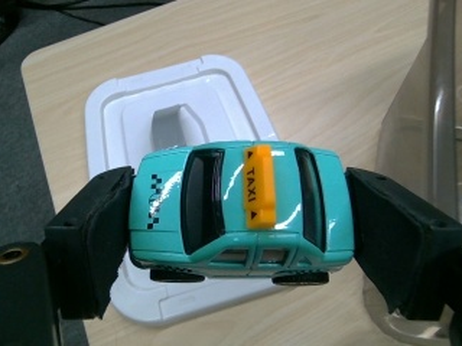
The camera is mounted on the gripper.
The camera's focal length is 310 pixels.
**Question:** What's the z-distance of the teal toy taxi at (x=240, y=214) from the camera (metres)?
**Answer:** ~0.080 m.

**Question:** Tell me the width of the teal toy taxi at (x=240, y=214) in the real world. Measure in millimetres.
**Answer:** ~37 mm.

